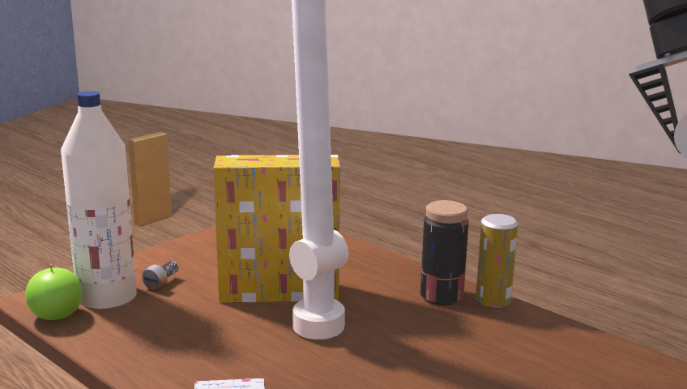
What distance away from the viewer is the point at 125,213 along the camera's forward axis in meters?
1.226

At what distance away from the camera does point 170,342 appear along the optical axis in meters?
1.156

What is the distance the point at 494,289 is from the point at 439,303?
3.29 inches

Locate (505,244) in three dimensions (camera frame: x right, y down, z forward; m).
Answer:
(0.232, 0.072, 1.220)

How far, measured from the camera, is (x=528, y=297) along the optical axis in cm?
289.9

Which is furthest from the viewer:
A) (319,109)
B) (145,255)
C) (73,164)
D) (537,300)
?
(537,300)

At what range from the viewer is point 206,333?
118.0 cm

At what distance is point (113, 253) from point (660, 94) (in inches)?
30.95

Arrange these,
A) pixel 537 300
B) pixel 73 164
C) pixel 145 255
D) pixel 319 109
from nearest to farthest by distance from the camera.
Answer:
pixel 319 109 < pixel 73 164 < pixel 145 255 < pixel 537 300

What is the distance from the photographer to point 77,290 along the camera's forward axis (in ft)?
3.931

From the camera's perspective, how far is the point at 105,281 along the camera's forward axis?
1.231 m

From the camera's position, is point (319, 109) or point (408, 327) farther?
point (408, 327)

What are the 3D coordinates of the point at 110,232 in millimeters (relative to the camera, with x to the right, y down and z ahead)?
(-332, 55, 1211)

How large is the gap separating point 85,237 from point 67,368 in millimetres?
186

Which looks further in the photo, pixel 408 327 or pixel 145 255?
pixel 145 255

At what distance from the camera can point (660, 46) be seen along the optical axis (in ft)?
2.521

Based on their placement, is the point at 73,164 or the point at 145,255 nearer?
the point at 73,164

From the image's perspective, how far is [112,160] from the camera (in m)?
1.181

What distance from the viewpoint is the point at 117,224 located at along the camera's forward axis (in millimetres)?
1215

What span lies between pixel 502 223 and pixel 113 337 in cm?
56.9

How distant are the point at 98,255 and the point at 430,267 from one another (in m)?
0.480

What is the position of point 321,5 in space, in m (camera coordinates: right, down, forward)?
(-0.027, -0.232, 1.042)

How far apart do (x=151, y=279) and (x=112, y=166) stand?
20.7cm
